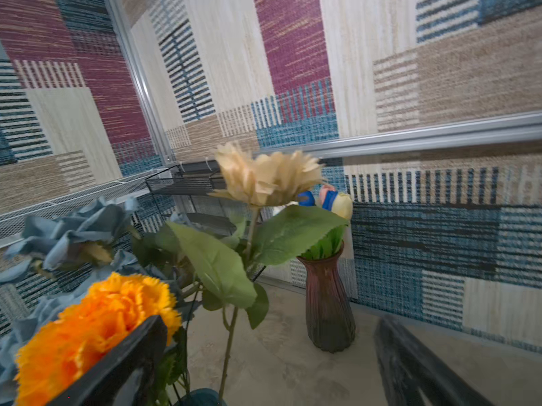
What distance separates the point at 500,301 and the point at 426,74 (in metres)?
0.41

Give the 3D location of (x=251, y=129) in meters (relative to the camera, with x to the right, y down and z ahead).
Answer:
(-0.052, -0.179, 0.595)

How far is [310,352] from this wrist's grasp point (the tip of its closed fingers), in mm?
479

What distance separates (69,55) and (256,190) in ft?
2.66

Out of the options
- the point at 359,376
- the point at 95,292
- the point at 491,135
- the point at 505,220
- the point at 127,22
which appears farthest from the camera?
the point at 127,22

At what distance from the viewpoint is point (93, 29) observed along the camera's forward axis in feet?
2.19

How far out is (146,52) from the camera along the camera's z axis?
703 millimetres

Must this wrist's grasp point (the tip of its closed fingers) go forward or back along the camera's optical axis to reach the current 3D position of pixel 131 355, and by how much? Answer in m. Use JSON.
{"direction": "back", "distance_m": 0.022}

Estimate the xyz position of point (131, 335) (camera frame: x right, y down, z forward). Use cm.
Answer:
(-4.8, 4.3, 8.0)

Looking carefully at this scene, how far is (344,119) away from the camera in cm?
46.2

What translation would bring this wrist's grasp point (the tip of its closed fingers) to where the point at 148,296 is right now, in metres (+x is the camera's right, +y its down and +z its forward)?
(-0.070, 0.000, 0.035)

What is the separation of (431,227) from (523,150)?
0.567ft

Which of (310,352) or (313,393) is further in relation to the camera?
(310,352)

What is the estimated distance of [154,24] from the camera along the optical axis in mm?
637

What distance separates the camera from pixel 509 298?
417 millimetres

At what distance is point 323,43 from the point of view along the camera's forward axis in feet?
1.39

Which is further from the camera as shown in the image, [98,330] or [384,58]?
[384,58]

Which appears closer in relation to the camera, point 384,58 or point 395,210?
point 384,58

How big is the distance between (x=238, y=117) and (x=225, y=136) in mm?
77

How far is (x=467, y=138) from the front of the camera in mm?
336

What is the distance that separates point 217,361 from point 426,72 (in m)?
0.67

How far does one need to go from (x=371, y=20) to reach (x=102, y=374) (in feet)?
1.63

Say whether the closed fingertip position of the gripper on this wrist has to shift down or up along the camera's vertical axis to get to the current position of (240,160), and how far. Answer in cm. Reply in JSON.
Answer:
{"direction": "up", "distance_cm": 7.7}

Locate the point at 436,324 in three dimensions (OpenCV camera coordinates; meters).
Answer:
(0.364, 0.249, 0.507)

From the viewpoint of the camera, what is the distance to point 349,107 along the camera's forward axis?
44.6cm

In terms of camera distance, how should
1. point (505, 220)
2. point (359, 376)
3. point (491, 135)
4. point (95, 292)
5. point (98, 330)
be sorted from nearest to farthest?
1. point (98, 330)
2. point (95, 292)
3. point (491, 135)
4. point (505, 220)
5. point (359, 376)

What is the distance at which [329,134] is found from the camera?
0.49 metres
